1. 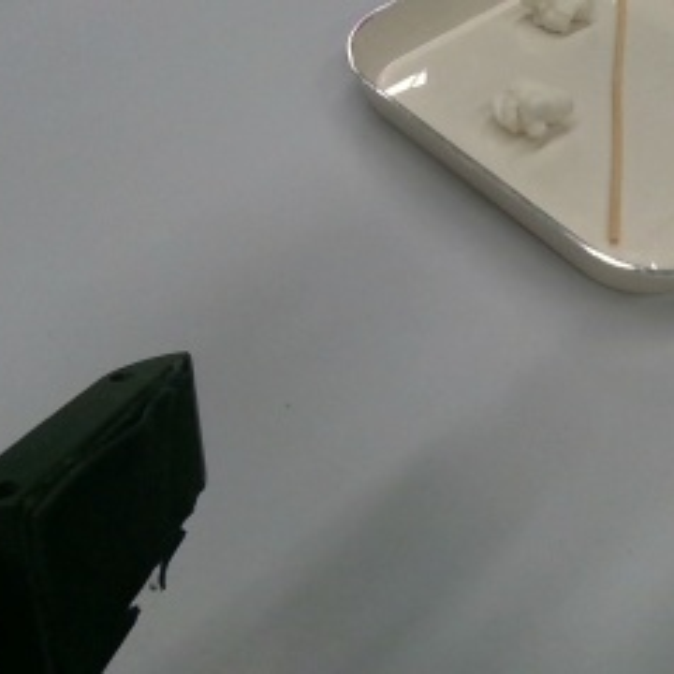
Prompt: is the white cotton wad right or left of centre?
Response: Right.

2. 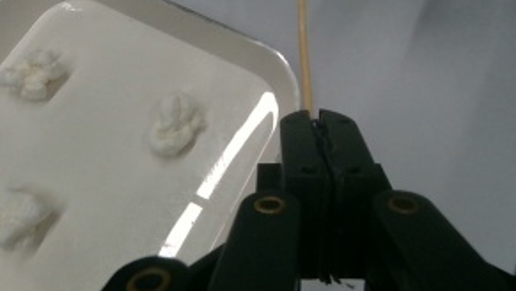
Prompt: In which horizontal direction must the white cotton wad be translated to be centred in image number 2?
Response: Right.

